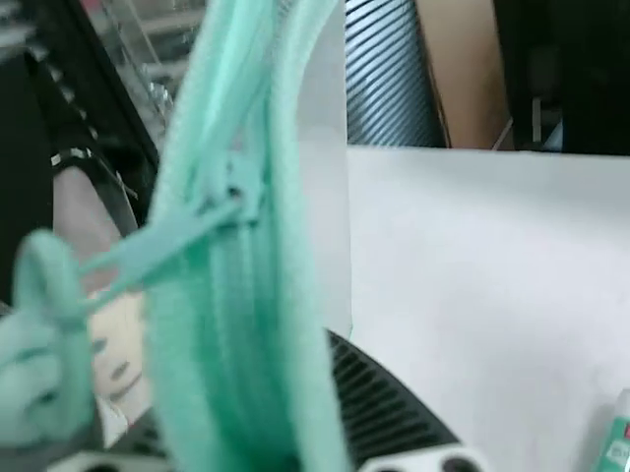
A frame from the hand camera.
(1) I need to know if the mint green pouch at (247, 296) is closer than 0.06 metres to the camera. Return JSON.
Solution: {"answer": false}
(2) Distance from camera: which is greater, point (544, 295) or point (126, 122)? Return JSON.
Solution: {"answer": "point (126, 122)"}
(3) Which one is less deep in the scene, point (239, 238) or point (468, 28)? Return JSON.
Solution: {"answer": "point (239, 238)"}
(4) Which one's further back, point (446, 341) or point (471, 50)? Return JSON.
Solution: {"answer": "point (471, 50)"}
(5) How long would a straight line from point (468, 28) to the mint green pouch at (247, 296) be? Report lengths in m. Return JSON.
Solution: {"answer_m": 1.124}
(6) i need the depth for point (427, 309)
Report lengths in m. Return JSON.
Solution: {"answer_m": 0.341}
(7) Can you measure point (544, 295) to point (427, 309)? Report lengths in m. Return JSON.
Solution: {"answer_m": 0.082}
